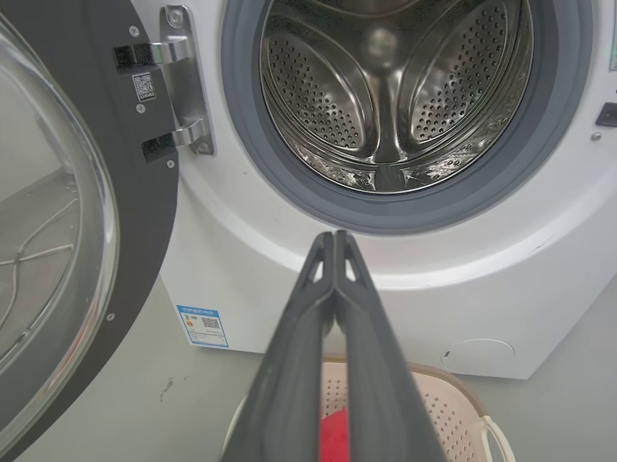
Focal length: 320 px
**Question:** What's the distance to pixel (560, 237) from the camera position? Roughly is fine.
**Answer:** approximately 0.34 m

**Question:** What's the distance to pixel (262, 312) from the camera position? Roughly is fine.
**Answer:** approximately 0.51 m

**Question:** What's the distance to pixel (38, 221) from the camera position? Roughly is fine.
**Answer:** approximately 0.25 m

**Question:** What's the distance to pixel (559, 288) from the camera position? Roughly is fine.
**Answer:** approximately 0.38 m

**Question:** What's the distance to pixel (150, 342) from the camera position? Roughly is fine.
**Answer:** approximately 0.66 m

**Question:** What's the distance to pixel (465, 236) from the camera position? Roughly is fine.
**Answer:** approximately 0.38 m

